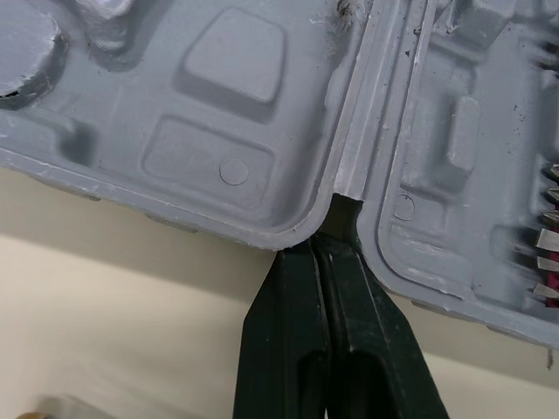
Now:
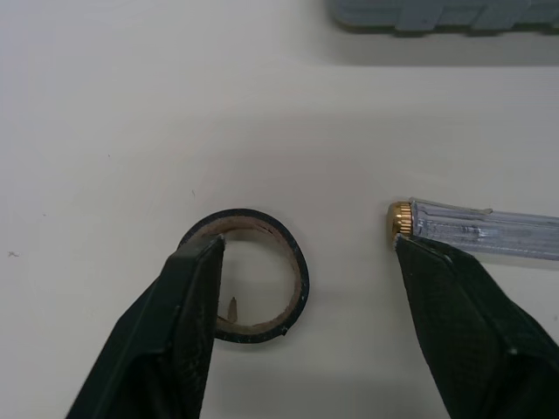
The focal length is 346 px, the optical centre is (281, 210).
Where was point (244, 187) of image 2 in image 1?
out of view
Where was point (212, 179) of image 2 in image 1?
out of view
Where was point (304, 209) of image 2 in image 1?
out of view
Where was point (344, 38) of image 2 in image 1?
out of view
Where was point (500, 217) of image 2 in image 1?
out of view
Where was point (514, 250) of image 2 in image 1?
out of view
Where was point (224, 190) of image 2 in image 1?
out of view
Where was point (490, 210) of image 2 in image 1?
out of view
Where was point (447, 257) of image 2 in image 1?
on the gripper
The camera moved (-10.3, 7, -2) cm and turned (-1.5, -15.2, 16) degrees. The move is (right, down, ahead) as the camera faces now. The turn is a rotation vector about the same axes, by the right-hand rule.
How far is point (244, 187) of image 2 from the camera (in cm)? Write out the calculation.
Match in image 1: out of view, so can't triangulate
Depth ≈ 11.8 cm
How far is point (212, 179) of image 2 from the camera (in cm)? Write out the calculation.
Match in image 1: out of view, so can't triangulate
Depth ≈ 12.0 cm
